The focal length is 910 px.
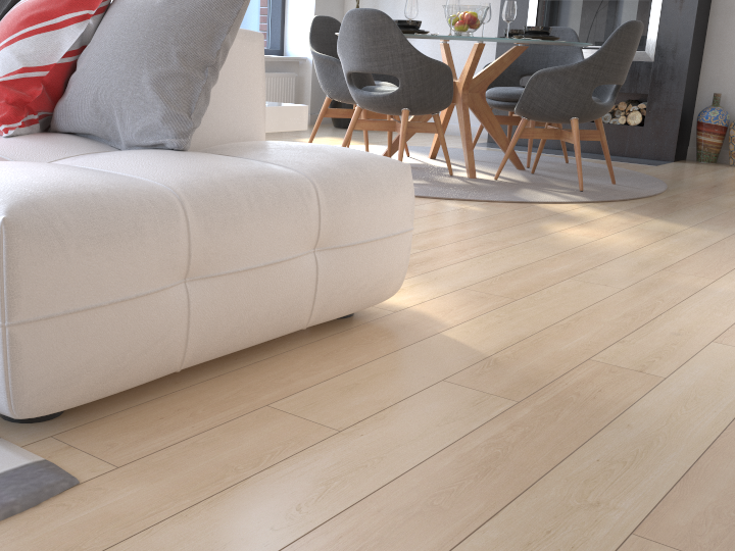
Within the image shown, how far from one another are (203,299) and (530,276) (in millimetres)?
1473

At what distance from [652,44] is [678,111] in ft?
1.70

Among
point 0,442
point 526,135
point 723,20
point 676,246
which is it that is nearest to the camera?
point 0,442

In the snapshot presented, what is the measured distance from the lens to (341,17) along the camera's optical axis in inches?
335

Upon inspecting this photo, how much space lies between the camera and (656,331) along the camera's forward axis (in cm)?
245

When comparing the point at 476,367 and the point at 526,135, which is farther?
the point at 526,135

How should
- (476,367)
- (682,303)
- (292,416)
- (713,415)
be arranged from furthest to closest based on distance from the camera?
(682,303) > (476,367) > (713,415) > (292,416)

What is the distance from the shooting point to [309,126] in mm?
8270

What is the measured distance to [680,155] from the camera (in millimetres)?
6855

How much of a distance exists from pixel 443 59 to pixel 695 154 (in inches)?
91.9

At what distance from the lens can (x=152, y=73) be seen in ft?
6.85

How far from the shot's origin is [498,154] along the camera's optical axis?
6.56 meters

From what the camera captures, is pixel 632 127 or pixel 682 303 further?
pixel 632 127

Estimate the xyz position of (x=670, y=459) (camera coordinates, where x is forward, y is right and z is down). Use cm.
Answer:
(165, 54, 33)

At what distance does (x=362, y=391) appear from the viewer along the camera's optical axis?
1.87 m

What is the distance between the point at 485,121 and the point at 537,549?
4532 mm

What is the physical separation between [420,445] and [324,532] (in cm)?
36

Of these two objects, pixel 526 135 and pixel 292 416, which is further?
pixel 526 135

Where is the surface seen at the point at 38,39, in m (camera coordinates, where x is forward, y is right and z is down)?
(2.28, -0.84, -0.60)

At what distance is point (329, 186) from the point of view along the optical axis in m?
2.08

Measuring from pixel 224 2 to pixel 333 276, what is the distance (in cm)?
69

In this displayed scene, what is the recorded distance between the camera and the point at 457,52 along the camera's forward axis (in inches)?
312

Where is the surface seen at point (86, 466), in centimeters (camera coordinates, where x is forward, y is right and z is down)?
(145, -46, 31)
